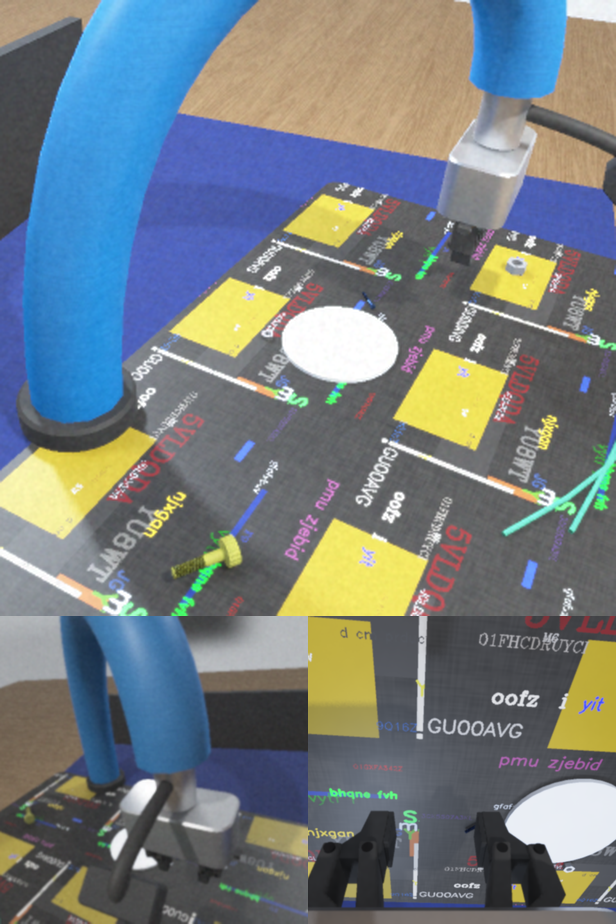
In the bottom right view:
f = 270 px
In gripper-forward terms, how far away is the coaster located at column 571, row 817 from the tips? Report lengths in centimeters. 6.5 cm forward.
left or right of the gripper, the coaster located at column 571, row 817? My answer: right.
